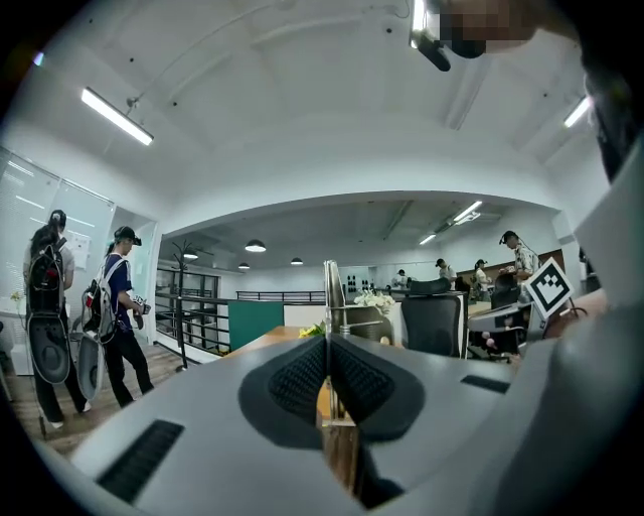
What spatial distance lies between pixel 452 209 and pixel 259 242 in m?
5.562

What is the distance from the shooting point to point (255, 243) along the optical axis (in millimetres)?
3505

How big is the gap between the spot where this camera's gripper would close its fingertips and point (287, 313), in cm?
142.4

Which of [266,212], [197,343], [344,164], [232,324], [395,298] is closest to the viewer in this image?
[395,298]

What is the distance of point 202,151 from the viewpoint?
2105 millimetres

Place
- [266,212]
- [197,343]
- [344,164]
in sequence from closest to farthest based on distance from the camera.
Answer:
[344,164]
[266,212]
[197,343]

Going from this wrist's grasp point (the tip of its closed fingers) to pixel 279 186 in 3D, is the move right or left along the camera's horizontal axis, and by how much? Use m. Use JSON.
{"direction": "left", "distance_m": 0.561}

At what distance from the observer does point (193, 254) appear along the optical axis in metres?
4.034

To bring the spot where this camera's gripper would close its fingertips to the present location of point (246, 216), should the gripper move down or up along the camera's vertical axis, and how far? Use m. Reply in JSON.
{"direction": "up", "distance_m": 0.638}

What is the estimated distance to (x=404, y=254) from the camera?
18.176 feet

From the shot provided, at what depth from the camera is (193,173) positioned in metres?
2.331

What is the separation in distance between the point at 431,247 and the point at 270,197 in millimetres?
6230

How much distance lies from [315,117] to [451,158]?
6.915ft

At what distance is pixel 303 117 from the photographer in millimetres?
1961

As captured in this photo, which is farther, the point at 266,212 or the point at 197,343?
the point at 197,343

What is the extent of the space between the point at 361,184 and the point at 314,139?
107.5 cm

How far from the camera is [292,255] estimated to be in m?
6.058

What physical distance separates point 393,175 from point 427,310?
4.807 ft

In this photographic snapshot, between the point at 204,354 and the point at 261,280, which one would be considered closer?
the point at 204,354

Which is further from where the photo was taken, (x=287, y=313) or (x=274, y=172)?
(x=274, y=172)

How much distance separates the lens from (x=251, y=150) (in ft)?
6.769

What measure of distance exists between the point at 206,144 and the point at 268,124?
1.246 m

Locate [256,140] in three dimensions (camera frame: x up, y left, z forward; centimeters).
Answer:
(200.4, 113.5, 208.2)

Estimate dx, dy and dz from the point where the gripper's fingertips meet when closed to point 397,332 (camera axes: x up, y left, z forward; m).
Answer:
(-0.607, -0.662, 1.085)

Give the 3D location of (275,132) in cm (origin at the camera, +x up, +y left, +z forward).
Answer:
(208.0, 78.7, 202.9)

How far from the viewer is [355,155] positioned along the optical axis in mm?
1679

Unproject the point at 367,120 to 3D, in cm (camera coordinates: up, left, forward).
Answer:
(205.1, -66.9, 175.0)
